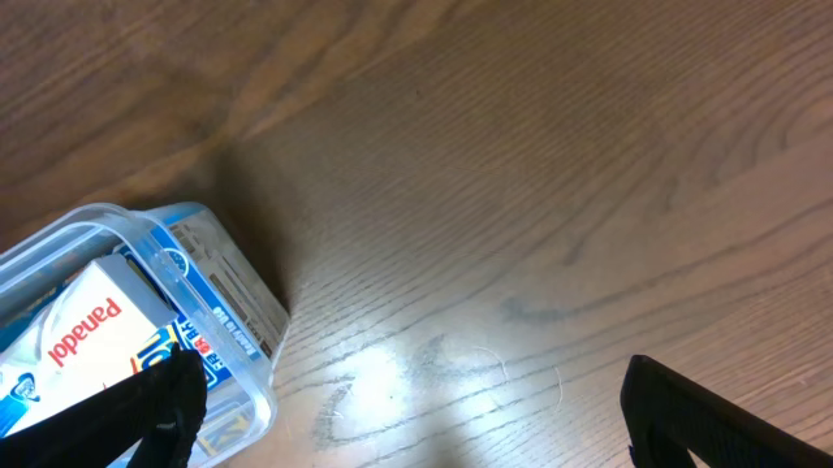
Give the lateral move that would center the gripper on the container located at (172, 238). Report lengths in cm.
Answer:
11.6 cm to the left.
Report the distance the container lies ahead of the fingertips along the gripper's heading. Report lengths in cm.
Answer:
11.0 cm.
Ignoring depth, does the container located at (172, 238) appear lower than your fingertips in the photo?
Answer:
No.
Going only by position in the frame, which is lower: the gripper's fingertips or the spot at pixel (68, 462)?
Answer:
The spot at pixel (68, 462).
